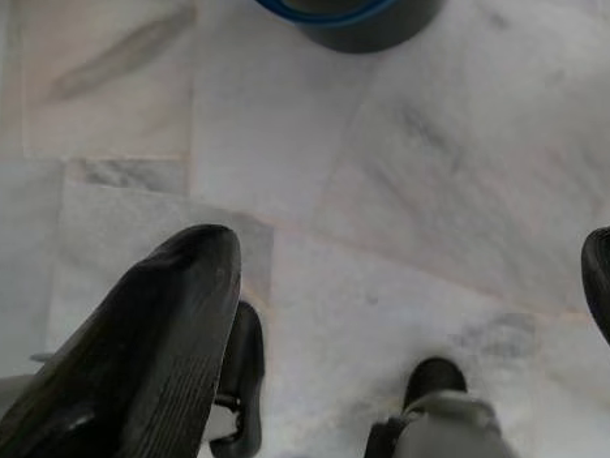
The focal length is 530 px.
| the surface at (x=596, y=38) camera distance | 0.615 metres. |
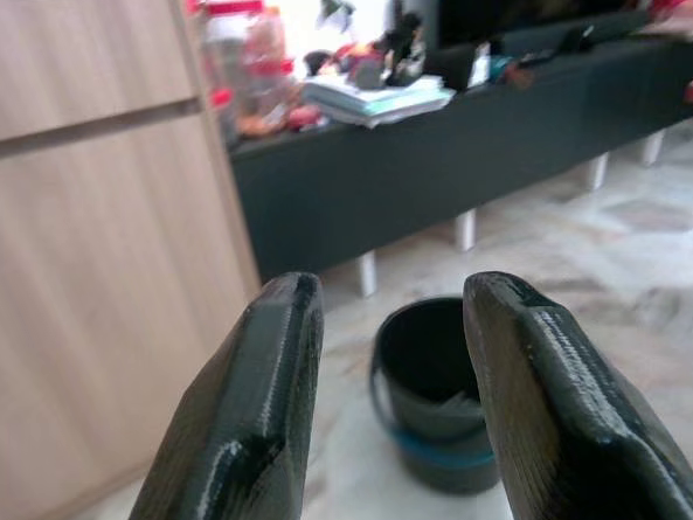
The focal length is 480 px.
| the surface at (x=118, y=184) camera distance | 0.669 metres. |
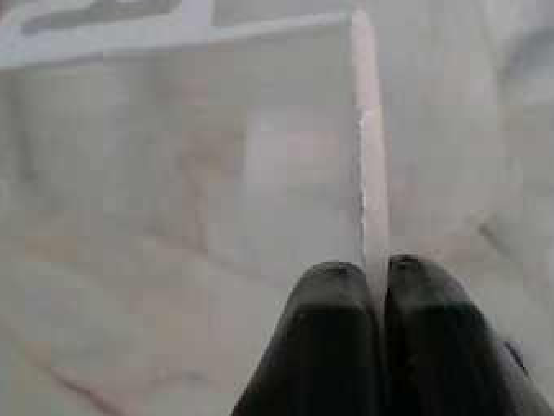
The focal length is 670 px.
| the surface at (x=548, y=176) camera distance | 0.632 metres. |
